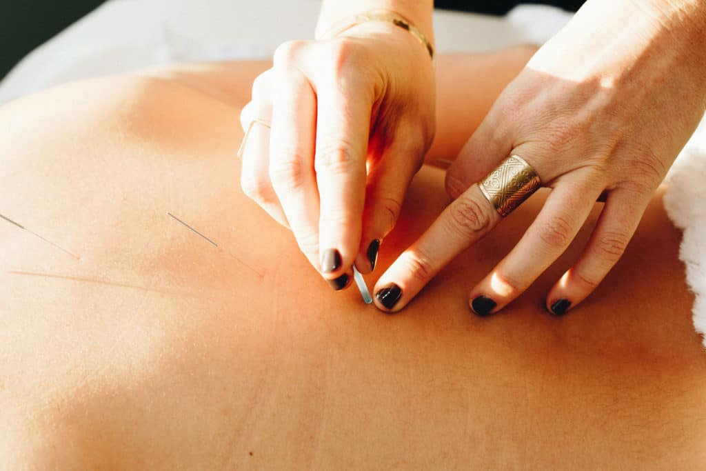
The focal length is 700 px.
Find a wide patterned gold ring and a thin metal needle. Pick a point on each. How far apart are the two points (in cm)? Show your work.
Wide patterned gold ring: pixel (509, 184), depth ≈ 29.3 cm
Thin metal needle: pixel (216, 245), depth ≈ 29.6 cm
Offset in the image plane ≈ 12.6 cm
Depth offset = 29.6 − 29.3 = 0.3 cm
Total distance = √(offset in the image plane² + depth offset²) = √(12.6² + 0.3²) = 12.6 cm
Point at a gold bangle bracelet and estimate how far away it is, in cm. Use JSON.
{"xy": [384, 18], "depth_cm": 34.4}
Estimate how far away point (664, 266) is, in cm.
30.8
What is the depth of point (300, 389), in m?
0.27
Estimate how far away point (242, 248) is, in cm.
29.6
